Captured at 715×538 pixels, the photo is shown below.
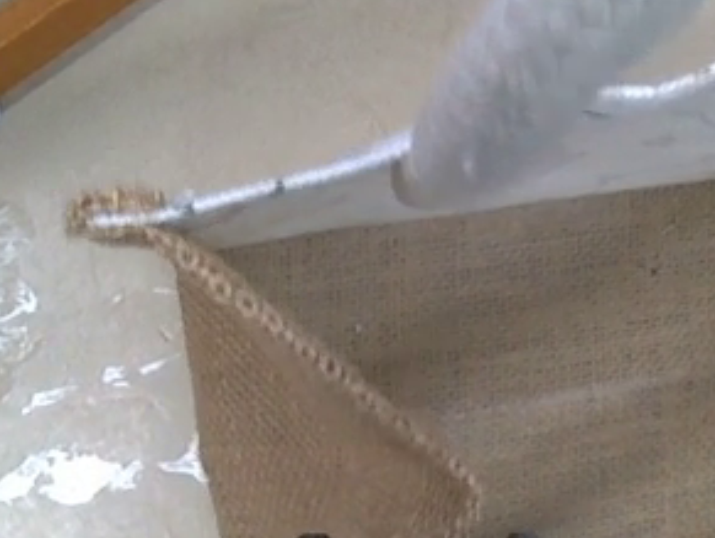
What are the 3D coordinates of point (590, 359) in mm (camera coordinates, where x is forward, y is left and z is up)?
(286, -71, -28)

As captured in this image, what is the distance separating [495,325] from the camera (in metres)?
0.284

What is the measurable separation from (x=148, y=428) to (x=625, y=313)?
0.478 feet

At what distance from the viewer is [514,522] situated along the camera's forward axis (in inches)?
11.06

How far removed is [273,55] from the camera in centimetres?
29.1

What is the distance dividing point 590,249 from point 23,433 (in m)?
0.173

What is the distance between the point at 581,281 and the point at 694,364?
0.149ft

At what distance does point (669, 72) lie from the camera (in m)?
0.302

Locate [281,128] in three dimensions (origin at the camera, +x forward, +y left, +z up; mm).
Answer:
(290, 21, 40)

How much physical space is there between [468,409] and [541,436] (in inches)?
0.96

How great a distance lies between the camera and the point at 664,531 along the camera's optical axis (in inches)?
11.16

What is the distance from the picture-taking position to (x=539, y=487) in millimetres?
282

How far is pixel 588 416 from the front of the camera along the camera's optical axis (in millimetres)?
284

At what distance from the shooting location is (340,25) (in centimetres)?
29.4

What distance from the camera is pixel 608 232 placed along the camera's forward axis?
28.9cm

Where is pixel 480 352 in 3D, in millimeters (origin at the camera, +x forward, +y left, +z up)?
(283, -37, -25)

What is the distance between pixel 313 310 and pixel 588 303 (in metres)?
0.083

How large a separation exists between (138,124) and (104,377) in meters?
0.072
